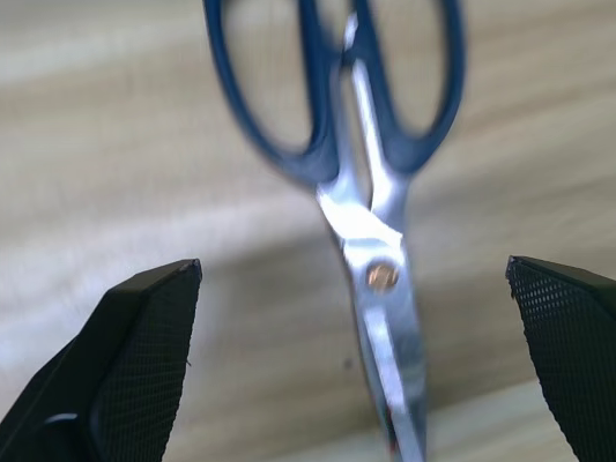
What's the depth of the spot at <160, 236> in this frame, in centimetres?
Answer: 14.2 centimetres
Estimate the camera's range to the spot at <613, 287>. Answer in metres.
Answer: 0.077 metres
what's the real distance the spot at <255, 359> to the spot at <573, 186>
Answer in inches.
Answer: 4.6 inches
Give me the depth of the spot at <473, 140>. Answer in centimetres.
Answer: 14.7 centimetres
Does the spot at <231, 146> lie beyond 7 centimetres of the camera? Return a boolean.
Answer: true
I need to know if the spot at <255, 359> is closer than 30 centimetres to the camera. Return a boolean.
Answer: true
